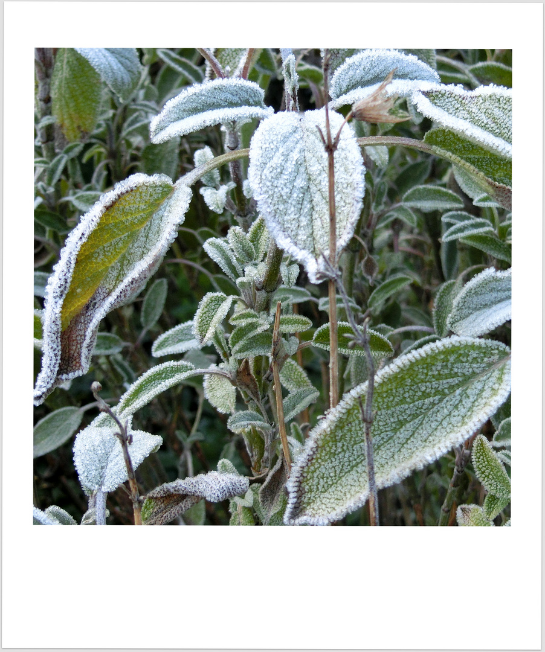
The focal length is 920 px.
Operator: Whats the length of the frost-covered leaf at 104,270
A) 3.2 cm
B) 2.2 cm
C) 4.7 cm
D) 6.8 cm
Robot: D
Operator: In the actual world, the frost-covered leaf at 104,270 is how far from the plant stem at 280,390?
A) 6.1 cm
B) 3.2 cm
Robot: A
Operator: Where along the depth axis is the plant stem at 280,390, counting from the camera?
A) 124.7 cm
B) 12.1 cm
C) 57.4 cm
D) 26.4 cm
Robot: D
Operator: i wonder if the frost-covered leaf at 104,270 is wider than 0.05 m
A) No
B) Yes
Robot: A
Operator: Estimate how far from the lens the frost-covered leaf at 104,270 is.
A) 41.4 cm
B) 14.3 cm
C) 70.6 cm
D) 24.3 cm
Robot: D
